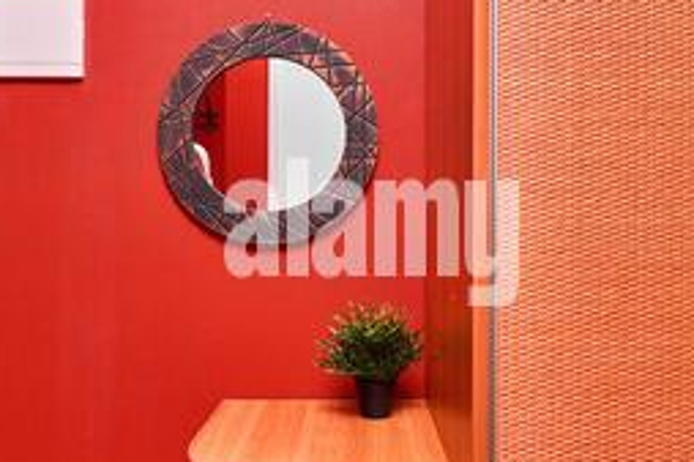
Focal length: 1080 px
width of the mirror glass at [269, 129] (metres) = 0.26
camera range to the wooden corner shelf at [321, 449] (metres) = 1.60
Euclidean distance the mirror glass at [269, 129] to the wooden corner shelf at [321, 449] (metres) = 0.59
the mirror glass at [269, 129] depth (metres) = 1.88
